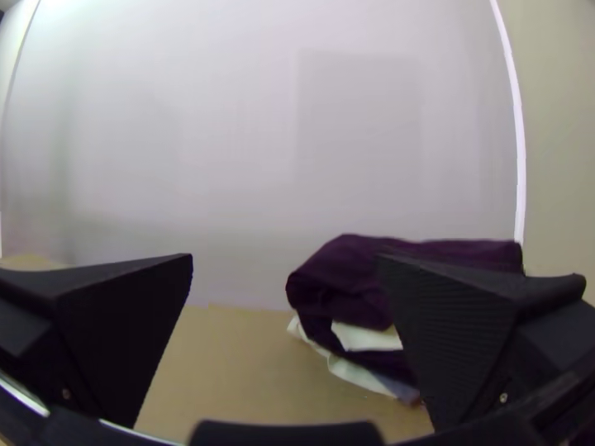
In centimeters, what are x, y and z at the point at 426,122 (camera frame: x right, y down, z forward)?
(31.0, -23.1, 59.8)

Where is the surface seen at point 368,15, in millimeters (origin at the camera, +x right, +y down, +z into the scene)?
(193, -530, 573)

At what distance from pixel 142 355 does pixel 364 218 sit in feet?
1.983

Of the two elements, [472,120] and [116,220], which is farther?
[116,220]

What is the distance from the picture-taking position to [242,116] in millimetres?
631

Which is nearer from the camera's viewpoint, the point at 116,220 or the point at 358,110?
the point at 358,110

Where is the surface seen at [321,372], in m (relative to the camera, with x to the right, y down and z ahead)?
(0.035, 0.210, 0.356)

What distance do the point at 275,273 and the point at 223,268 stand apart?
0.421 feet

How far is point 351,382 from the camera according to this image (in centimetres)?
32.7

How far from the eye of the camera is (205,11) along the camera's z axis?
597 millimetres

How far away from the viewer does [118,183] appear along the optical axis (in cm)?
67.9

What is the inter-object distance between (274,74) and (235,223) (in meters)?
0.371

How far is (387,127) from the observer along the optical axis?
607 mm

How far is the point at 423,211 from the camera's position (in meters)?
0.625

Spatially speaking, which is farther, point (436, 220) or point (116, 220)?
point (116, 220)

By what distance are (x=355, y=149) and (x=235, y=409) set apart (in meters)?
0.555

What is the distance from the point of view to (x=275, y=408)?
27.6 centimetres

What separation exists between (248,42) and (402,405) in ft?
2.605

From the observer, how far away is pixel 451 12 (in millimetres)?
546

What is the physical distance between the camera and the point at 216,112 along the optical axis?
634 mm

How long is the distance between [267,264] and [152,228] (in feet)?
1.053
